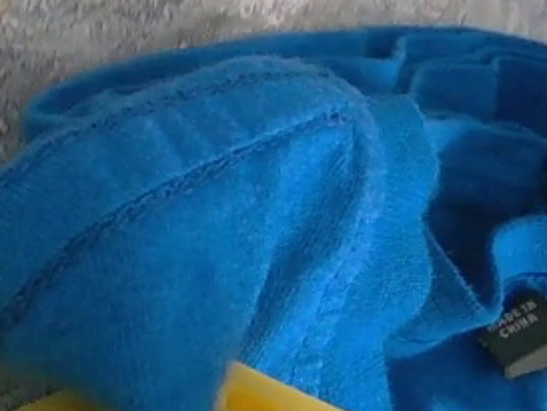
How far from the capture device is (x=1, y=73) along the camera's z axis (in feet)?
0.32

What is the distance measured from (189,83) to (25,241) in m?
0.03

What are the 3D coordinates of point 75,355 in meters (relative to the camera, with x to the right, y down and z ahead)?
(-0.018, 0.014, 0.072)

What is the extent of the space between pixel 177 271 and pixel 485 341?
8.7cm

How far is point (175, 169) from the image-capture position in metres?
0.08

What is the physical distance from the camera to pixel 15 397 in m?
0.11

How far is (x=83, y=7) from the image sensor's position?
0.10 m

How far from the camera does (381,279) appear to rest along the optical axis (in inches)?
4.47

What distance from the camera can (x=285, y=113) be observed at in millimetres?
90

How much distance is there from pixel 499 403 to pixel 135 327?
96 mm

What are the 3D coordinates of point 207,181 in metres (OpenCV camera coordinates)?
(-0.007, -0.003, 0.081)

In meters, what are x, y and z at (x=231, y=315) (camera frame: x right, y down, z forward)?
(-0.004, 0.011, 0.079)

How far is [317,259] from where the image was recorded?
0.325 feet

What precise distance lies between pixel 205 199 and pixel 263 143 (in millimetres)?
11

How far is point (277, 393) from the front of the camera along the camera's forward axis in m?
0.08

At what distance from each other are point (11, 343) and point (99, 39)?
50mm

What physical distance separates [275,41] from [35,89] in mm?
47

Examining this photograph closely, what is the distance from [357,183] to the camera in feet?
0.33
